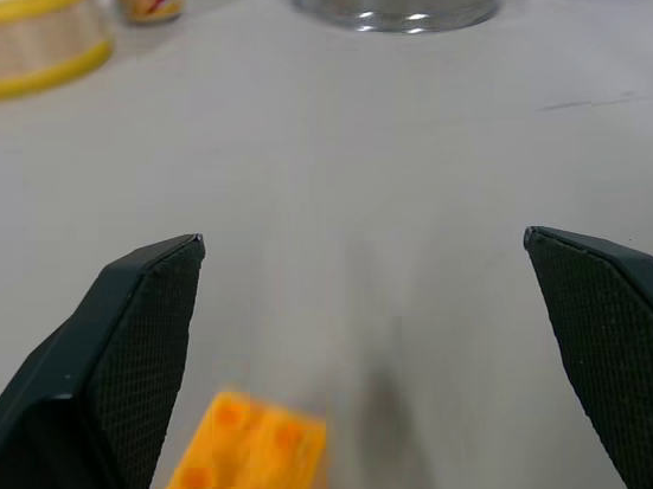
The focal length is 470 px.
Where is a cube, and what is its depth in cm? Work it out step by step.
Position in the image: (248, 457)
Edges: (187, 448), (326, 448)
Size in pixels = 326 − 187 = 139 px
Physical size ≈ 3.8 cm
Distance from the camera = focal length × physical size ÷ size in pixels = 470 × 3.8 ÷ 139 = 12.8 cm
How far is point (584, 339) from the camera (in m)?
0.08
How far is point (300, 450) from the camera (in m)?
0.12
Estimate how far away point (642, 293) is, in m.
0.07
